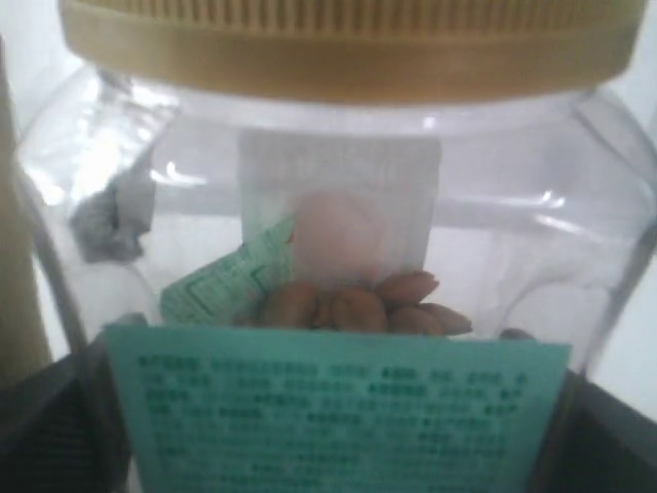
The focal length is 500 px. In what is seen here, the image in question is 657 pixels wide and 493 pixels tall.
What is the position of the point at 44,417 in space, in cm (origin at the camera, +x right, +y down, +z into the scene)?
(-4.2, 2.8, 7.5)

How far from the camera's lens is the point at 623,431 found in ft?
0.254

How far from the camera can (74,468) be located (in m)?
0.084

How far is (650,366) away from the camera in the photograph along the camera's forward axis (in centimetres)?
36.0

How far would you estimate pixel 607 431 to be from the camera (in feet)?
0.255

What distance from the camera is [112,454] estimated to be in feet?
0.315

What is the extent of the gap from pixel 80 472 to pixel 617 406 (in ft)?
0.296

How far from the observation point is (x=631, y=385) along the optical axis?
34.7 centimetres

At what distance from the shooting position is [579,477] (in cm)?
8.3

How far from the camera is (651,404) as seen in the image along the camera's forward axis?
0.334 m

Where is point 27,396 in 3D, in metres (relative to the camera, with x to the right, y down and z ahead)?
(-0.047, 0.027, 0.080)

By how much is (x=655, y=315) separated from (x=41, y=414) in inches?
17.64

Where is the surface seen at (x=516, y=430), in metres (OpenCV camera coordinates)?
(0.029, 0.032, 0.079)

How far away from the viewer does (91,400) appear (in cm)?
8.9

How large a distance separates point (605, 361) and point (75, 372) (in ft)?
1.233
